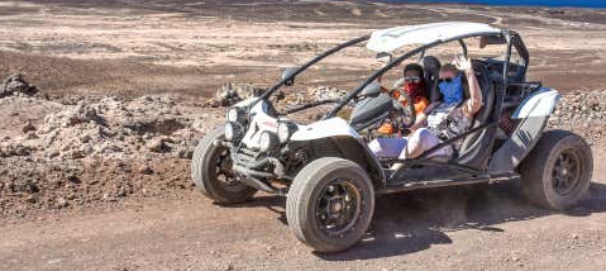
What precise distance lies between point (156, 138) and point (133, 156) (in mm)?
648

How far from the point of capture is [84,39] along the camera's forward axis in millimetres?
33380

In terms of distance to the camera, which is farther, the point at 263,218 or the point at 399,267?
the point at 263,218

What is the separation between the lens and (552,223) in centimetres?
722

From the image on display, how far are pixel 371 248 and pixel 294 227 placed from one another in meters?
0.77

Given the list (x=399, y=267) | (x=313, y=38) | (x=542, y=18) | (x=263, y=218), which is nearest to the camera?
(x=399, y=267)

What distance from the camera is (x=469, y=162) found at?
7.30 m

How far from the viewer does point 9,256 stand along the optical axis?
6109 mm

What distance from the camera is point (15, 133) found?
34.5ft

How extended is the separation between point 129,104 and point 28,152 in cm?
394

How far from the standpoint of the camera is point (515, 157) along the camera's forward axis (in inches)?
292

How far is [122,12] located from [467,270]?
60886mm

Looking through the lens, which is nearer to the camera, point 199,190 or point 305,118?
point 199,190

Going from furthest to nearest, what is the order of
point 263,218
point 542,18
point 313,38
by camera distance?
point 542,18 → point 313,38 → point 263,218

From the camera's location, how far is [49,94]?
1783 centimetres

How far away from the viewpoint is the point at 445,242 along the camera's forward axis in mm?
6584

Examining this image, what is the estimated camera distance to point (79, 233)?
671 centimetres

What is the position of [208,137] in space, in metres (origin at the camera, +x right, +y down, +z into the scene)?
(-0.92, 0.02, 7.42)

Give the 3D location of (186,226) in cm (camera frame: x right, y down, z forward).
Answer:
(-106, 83, 696)

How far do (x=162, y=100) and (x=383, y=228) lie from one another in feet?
26.8

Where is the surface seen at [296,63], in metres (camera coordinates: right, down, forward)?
(-0.23, -2.62, 27.79)

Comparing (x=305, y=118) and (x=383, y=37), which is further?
(x=305, y=118)

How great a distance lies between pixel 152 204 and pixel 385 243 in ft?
8.16
